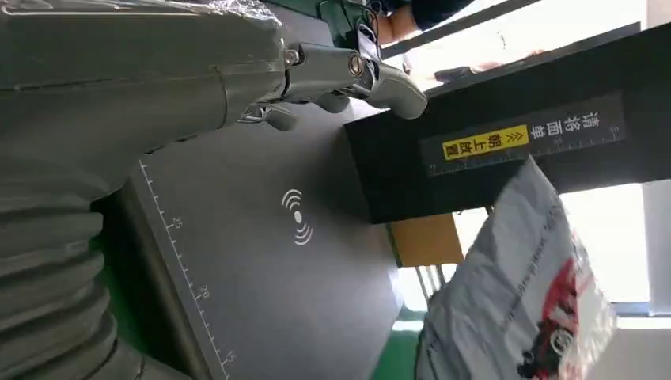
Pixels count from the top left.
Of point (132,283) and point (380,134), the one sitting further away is point (380,134).
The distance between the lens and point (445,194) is 15.1 in.
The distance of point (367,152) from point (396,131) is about 1.7 in.
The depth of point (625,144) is 12.2 in.
